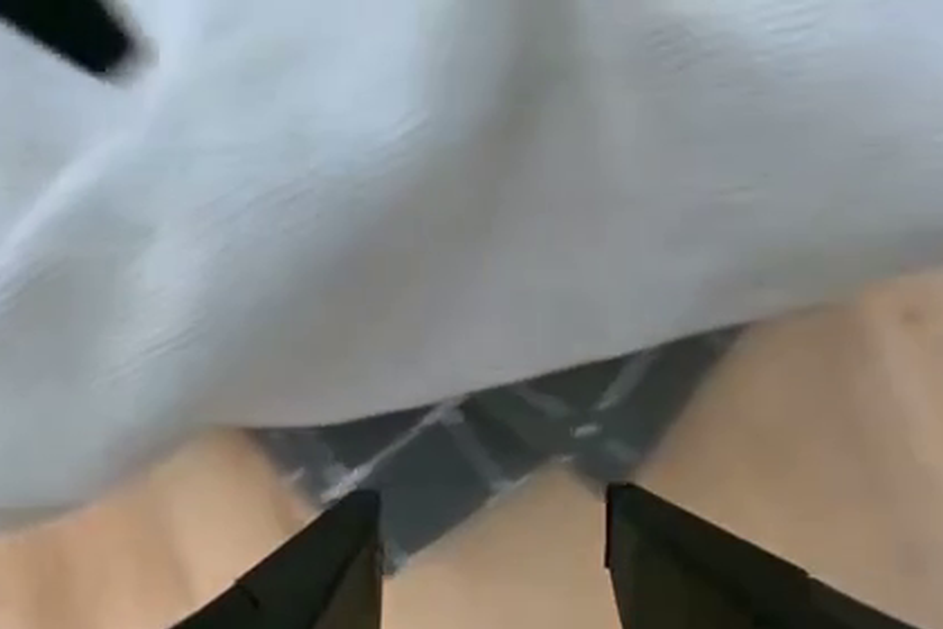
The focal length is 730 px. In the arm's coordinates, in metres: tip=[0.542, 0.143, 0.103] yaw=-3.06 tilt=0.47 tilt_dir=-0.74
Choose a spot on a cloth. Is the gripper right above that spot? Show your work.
Cloth: at (286, 248)
Where the gripper would land: (575, 469)
Gap right in the image: about -0.032 m
Gap up in the image: about 0.043 m
Image right, in the arm's axes = (cos(yaw), sin(yaw)) = (cos(-3.06), sin(-3.06)) = (-0.997, -0.082)
Image up, in the arm's axes = (-sin(yaw), cos(yaw)) = (0.082, -0.997)
Move = gap right * image right + gap up * image up = -0.032 * (-0.997, -0.082) + 0.043 * (0.082, -0.997) = (0.035, -0.040) m
New position = tip + move = (0.542, 0.143) + (0.035, -0.040) = (0.577, 0.103) m
Length of the move = sqrt(0.035^2 + (-0.040)^2) = 0.053 m
Lined up (within 0.02 m)? 0.053 >= 0.02, so no
